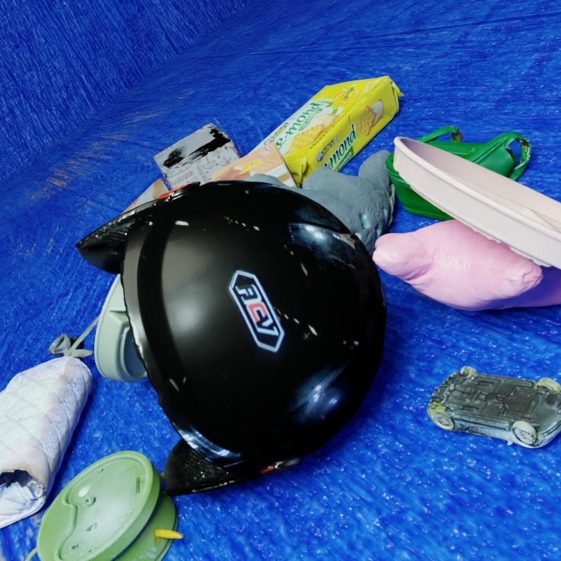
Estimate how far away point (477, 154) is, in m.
0.752
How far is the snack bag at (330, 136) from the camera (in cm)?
107.6
